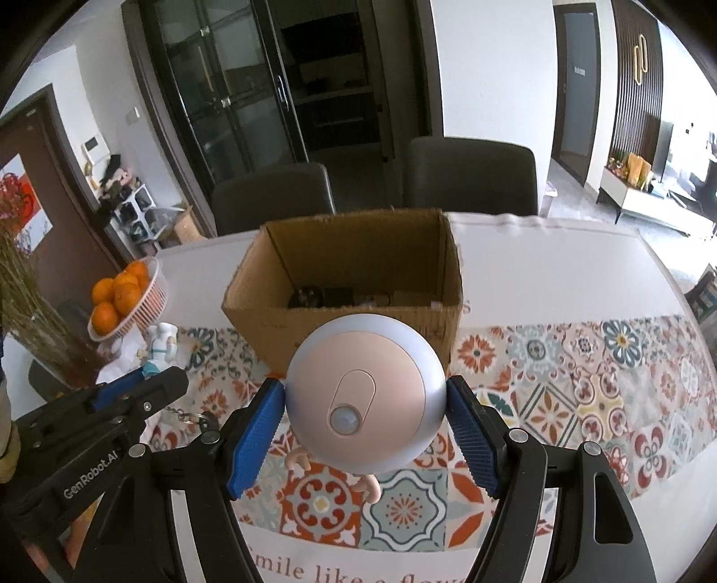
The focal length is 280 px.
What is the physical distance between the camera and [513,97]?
84.4 centimetres

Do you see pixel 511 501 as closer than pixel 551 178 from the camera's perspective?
Yes

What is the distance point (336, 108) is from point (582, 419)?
3.306 meters

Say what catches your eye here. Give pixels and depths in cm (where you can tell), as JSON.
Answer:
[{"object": "open brown cardboard box", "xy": [344, 310]}, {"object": "white bench", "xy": [560, 265], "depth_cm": 41.4}]

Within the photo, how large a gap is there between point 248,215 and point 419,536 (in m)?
0.753

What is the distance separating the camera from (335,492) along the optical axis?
25.8cm

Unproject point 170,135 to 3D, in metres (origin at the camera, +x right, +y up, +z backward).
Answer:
(-1.139, 1.031, -1.097)

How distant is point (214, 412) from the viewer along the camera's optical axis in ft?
1.110

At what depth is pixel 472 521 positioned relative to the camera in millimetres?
211

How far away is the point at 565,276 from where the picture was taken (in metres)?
0.395

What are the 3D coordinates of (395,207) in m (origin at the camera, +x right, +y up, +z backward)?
(0.213, 0.649, -1.687)

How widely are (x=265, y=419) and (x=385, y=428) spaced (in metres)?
0.045

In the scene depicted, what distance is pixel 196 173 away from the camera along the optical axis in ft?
4.528

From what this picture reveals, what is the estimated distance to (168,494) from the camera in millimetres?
57

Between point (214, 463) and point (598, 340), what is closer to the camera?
point (214, 463)

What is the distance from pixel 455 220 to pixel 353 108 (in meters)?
2.823

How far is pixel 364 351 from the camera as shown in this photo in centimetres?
10.4
